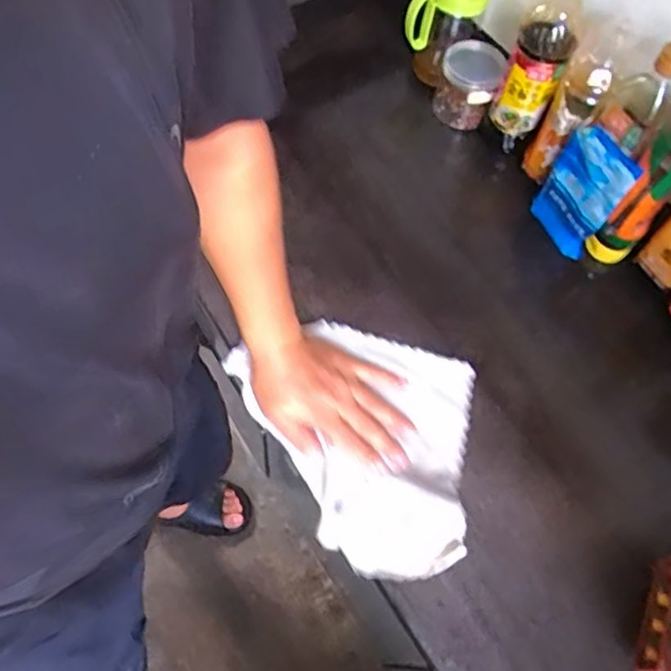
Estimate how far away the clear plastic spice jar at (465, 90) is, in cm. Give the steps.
Edges: (487, 42), (443, 123)
Physical size: about 13.0 cm
Size in the image = sqrt((487 - 443)^2 + (123 - 42)^2) = 92 px
Focal length: about 620 px
Depth = focal length * physical size / size in the image = 620 * 13.0 / 92 = 87.6 cm
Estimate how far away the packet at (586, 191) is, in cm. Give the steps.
Edges: (616, 142), (548, 235)
Physical size: about 14.1 cm
Size in the image = sqrt((616 - 548)^2 + (235 - 142)^2) = 115 px
Depth = focal length * physical size / size in the image = 620 * 14.1 / 115 = 76.0 cm
